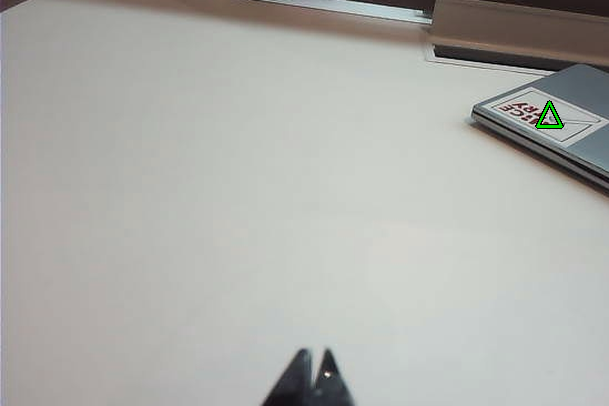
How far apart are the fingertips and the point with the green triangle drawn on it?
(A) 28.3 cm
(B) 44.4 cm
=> B
